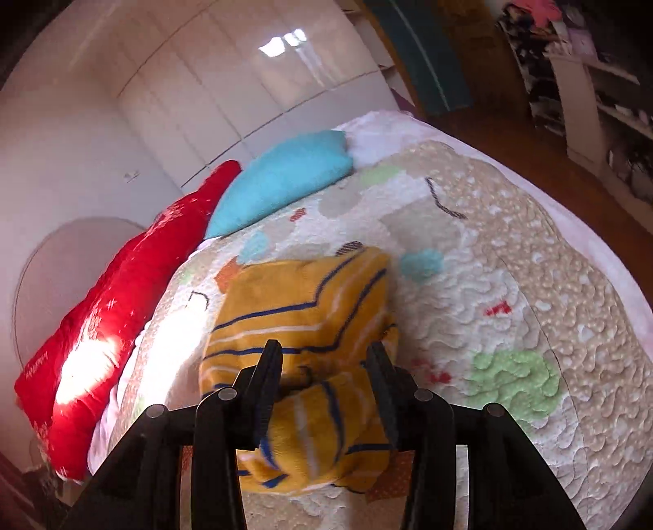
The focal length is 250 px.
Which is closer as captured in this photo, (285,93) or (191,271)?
(191,271)

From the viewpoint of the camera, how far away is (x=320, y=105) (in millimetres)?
1625

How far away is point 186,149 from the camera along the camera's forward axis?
1.823 meters

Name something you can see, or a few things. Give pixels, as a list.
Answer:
- garment (302,302)
- wooden floor (531,155)

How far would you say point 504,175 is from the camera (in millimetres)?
265

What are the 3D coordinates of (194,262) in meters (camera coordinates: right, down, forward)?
(-0.381, -0.053, 0.675)

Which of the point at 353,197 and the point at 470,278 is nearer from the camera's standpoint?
the point at 470,278

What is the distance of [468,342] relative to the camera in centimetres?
18.4

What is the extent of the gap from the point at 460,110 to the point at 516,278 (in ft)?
10.038

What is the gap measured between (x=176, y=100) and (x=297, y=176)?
2028 mm

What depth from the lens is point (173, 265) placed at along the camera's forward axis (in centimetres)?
73.3

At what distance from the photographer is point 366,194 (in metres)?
0.425

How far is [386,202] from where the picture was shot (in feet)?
1.248

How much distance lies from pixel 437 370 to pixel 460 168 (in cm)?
31.6

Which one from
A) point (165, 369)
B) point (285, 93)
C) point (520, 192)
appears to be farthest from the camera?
point (285, 93)

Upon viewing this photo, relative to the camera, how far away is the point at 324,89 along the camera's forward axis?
1.532 meters

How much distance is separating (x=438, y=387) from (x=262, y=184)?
55.2cm

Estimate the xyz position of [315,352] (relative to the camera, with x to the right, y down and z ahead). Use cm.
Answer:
(-0.6, 5.9, 20.2)
